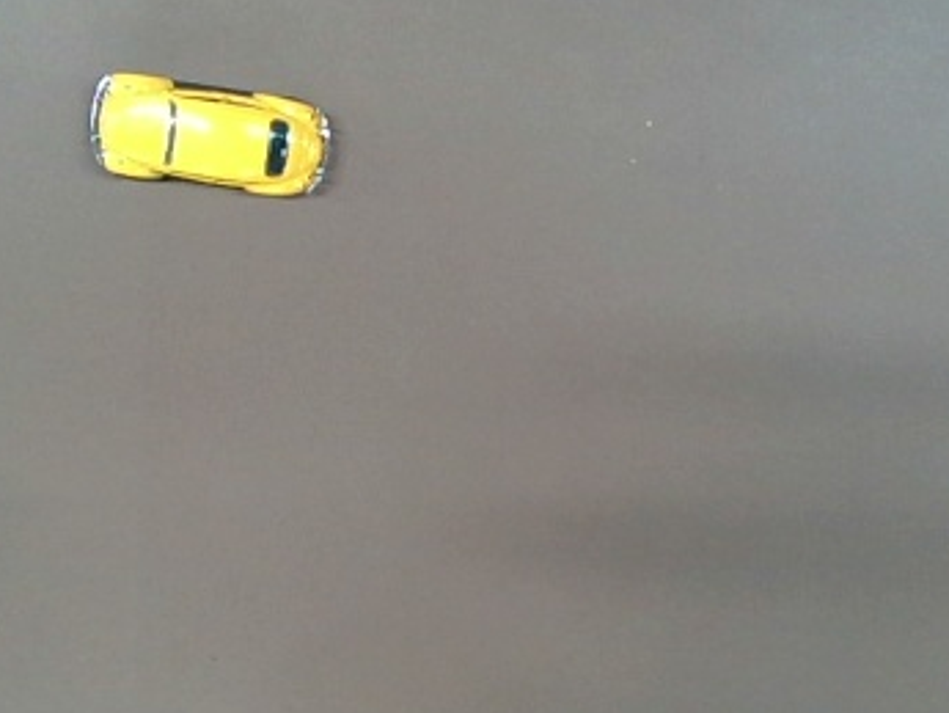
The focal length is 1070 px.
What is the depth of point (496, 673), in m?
0.60
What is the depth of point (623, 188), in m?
0.53
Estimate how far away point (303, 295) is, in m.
0.55
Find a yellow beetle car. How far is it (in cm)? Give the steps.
Position in the image: (158, 128)
Edge pixels: (89, 119), (329, 150)
Apparent span = √((329 - 89)² + (150 - 119)²) = 242 px
Physical span ≈ 11.4 cm
Depth = focal length × physical span / apparent span = 1070 × 11.4 / 242 = 50.4 cm
